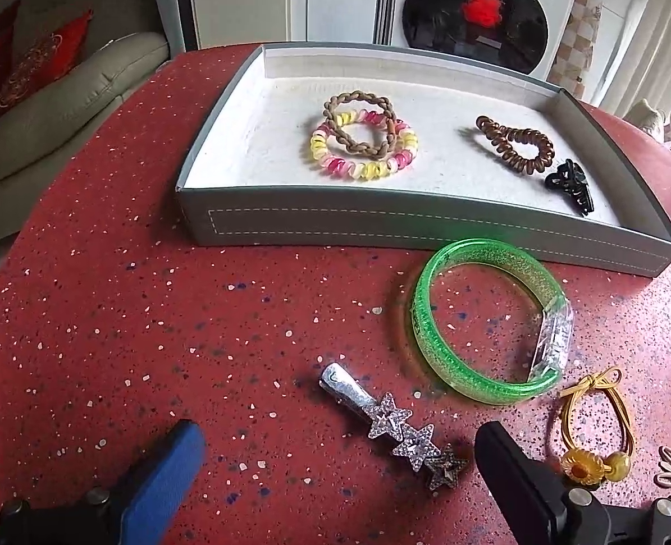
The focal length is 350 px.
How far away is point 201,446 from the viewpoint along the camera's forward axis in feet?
0.34

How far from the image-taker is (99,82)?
0.55 meters

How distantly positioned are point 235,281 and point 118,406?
0.07 metres

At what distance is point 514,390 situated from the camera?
107 millimetres

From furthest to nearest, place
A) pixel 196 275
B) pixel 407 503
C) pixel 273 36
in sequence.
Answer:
pixel 273 36 > pixel 196 275 > pixel 407 503

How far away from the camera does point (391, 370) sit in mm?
127

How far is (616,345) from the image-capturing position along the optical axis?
13.5 cm

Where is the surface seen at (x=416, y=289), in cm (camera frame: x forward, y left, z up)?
(13.6, -3.2, -0.7)

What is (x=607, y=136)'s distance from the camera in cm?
20.9

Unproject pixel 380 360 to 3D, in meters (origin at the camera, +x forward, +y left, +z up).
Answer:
(0.129, -0.017, -0.033)

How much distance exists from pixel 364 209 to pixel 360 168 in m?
0.05

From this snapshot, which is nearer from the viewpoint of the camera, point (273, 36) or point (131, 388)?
point (131, 388)

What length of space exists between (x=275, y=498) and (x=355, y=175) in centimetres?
15.6

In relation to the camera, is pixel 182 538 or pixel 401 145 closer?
pixel 182 538

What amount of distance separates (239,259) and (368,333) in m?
0.07

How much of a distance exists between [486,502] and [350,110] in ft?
0.76

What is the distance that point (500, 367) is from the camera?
0.13 m

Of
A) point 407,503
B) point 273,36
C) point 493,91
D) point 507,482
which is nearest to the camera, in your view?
point 507,482

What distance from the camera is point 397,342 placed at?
0.13m

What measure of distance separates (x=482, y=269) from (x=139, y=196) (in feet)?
0.66

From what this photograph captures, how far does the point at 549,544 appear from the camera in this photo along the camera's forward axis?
0.05 m

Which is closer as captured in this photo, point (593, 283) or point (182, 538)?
point (182, 538)

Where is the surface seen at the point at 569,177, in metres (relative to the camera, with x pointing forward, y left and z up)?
(0.185, -0.151, 0.069)
